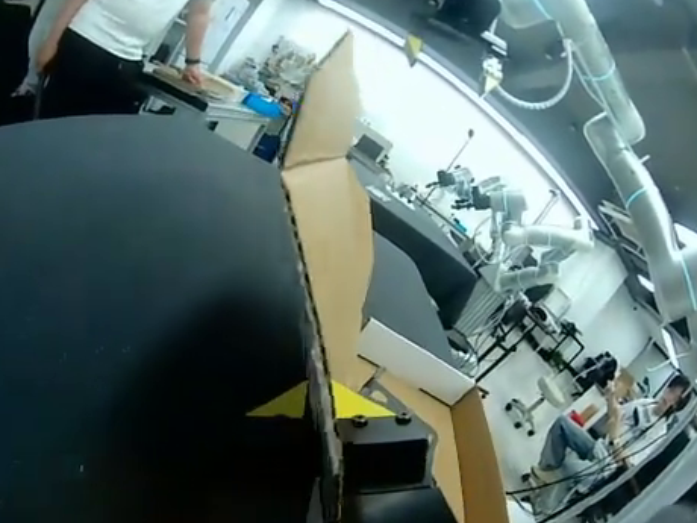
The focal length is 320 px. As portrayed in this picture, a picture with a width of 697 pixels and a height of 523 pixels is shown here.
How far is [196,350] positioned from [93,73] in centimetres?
112.6

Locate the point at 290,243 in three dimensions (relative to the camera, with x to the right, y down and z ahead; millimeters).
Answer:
(-77, -24, 421)

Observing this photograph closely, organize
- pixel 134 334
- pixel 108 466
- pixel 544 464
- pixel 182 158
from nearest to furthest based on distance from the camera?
pixel 108 466
pixel 134 334
pixel 182 158
pixel 544 464

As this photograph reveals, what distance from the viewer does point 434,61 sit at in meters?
3.635

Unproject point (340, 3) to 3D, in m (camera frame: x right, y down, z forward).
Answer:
(-0.012, -3.509, 3.296)

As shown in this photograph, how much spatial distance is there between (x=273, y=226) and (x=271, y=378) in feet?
0.850

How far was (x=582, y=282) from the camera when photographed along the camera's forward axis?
4.545 metres

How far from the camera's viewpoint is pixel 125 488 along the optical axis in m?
0.090

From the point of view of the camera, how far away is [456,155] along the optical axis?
13.603 feet

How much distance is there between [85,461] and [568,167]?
5.329 metres

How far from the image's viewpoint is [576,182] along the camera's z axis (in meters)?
3.898

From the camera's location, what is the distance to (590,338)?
447.5cm

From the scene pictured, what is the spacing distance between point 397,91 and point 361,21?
1.163 m

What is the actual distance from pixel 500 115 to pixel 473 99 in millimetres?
446

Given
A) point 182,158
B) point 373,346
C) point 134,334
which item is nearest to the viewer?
point 134,334

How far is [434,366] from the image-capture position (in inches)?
11.70

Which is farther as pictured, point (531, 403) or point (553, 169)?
point (553, 169)

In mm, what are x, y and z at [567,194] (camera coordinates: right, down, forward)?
(3409, -1048, 4024)

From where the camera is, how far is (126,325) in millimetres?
164

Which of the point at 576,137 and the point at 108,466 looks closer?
the point at 108,466

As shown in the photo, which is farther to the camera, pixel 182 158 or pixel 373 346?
pixel 182 158

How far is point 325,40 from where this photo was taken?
3849 millimetres

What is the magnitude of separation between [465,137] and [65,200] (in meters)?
4.741
